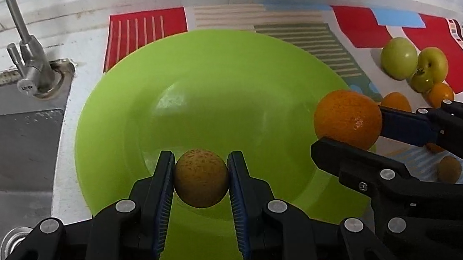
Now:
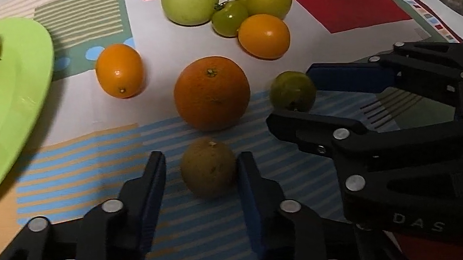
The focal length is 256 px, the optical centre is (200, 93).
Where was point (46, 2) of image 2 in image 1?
[264, 22]
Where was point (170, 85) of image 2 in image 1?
hidden
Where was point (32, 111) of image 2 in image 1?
hidden
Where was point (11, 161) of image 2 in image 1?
hidden
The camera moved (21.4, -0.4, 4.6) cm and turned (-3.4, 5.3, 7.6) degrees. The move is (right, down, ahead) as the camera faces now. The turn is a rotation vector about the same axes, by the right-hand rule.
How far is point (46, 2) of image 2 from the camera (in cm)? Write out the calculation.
In image 1: (264, 22)
Lens distortion: too large to triangulate
Depth ≈ 23.9 cm
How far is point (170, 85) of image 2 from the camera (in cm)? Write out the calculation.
In image 1: hidden, so can't triangulate
Depth ≈ 16.8 cm
